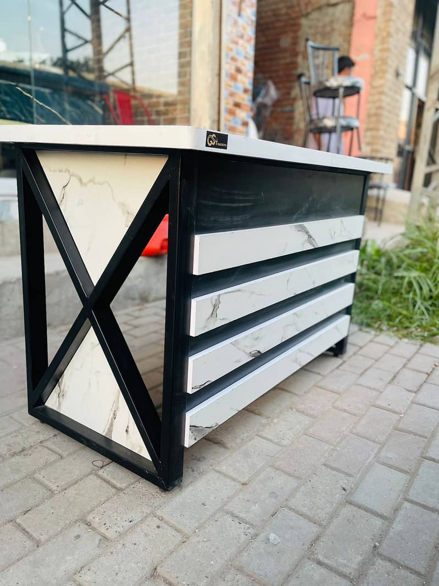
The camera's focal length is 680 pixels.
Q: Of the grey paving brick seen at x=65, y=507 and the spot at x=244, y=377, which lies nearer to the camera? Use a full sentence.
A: Measured from the camera, the closer of the grey paving brick seen at x=65, y=507 and the spot at x=244, y=377 is the grey paving brick seen at x=65, y=507.
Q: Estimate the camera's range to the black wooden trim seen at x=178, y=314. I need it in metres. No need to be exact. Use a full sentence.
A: The camera is separated from the black wooden trim seen at x=178, y=314 by 1.45 m.
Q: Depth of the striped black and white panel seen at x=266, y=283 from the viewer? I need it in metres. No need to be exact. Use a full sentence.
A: From the viewpoint of this photo, the striped black and white panel seen at x=266, y=283 is 1.72 m away.
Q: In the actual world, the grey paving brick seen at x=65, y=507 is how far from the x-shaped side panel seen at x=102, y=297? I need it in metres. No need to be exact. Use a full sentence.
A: The vector from the grey paving brick seen at x=65, y=507 to the x-shaped side panel seen at x=102, y=297 has a length of 0.48 m.
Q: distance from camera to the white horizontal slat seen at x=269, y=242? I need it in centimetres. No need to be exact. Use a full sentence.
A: The white horizontal slat seen at x=269, y=242 is at a depth of 169 cm.
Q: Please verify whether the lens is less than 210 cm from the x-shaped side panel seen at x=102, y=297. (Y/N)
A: Y
